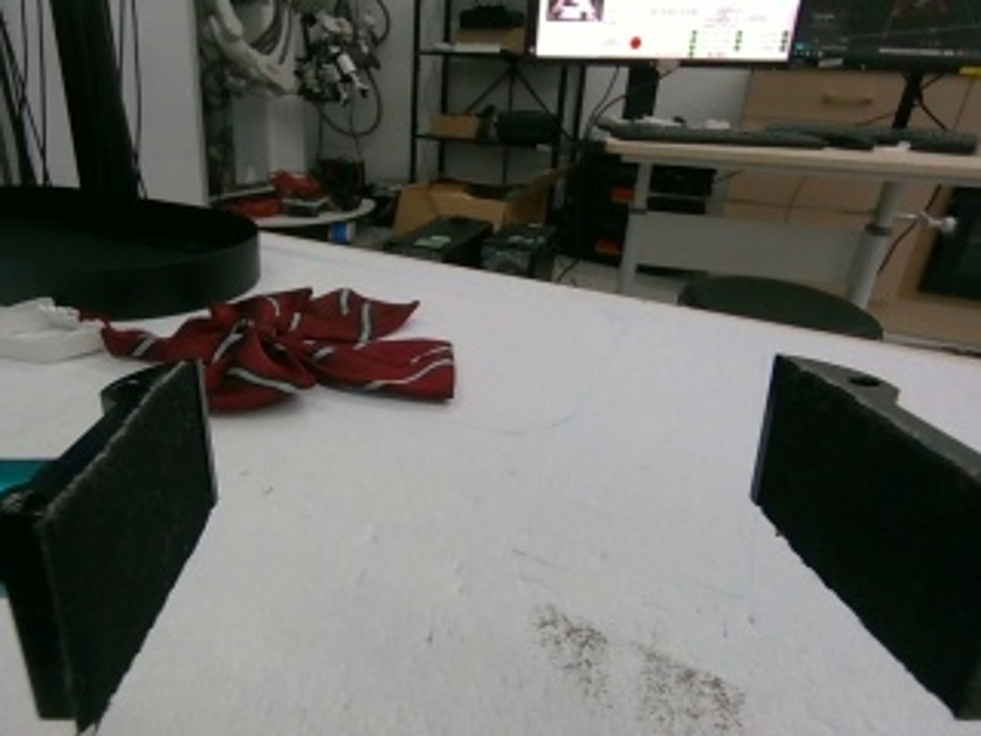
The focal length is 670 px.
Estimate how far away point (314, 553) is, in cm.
19.6
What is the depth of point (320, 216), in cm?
306.1
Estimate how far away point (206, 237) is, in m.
0.488
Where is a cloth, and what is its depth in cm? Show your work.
Position in the image: (286, 341)
Edge pixels: (125, 358), (428, 340)
Span in pixels = √((428 - 125)² + (358 - 340)²) = 304 px
Physical span ≈ 14.6 cm
Distance from the camera = focal length × physical span / span in pixels = 670 × 14.6 / 304 = 32.2 cm
